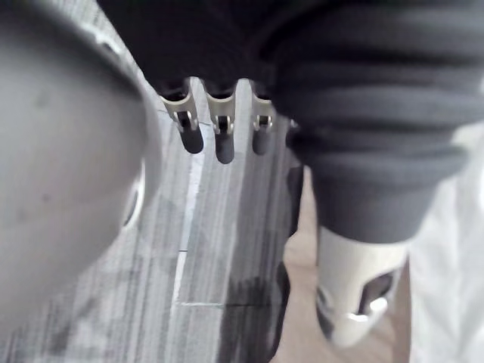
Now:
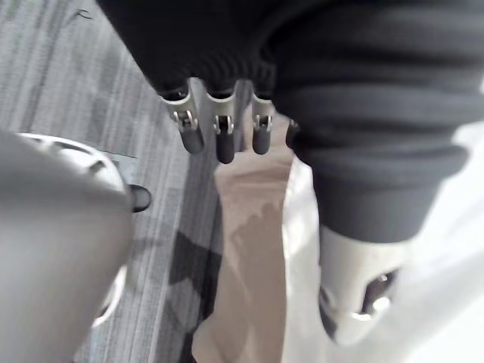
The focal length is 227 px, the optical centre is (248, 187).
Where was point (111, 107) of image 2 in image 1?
hidden
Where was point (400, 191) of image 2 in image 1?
on the gripper
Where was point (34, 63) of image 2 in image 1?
hidden
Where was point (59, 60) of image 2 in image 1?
hidden
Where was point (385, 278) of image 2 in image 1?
on the gripper
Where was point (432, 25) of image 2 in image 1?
on the gripper
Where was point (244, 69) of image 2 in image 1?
on the gripper
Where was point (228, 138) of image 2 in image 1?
on the gripper
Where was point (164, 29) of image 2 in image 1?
on the gripper
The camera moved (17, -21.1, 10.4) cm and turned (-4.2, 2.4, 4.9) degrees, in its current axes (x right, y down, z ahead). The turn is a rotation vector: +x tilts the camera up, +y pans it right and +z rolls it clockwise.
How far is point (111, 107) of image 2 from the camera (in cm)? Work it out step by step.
Same point in image 1: hidden, so can't triangulate
Estimated depth ≈ 52.9 cm
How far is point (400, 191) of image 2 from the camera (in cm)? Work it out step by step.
Same point in image 1: it moves with the camera, so can't triangulate
Estimated depth ≈ 5.5 cm
